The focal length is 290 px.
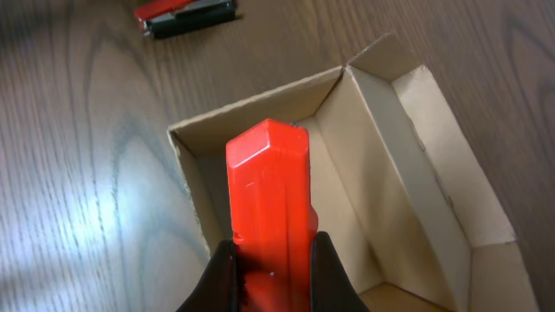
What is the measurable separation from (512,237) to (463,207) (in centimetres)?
4.7

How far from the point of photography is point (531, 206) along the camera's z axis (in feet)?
1.034

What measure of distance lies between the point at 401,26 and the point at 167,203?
0.327 m

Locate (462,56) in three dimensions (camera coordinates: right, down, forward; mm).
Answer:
(218, -117, 341)

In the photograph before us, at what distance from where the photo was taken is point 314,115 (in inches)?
11.97

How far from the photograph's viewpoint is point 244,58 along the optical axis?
313 mm

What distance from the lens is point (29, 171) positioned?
0.271 metres

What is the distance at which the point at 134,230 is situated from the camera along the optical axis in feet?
0.888

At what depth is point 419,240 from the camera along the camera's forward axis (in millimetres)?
209

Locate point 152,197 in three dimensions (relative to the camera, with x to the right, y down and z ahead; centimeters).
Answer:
(-12.1, 4.0, 27.8)

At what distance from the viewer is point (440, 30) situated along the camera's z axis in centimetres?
34.5

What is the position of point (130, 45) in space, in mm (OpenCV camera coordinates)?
(-156, -118, 303)

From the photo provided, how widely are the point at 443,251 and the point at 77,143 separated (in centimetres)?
33.7

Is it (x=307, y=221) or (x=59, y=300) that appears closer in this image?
(x=307, y=221)

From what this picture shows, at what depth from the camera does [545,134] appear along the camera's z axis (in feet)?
1.092

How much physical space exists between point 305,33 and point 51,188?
303 mm

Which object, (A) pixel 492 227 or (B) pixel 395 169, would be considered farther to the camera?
(A) pixel 492 227

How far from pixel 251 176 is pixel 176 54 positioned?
272 millimetres

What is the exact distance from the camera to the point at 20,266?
255 millimetres

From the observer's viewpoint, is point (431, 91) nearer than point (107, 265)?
No

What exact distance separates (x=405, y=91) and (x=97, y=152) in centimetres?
32.6

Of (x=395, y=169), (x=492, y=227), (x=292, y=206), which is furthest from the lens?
(x=492, y=227)

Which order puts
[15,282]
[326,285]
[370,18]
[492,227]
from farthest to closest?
[370,18] > [492,227] > [15,282] > [326,285]
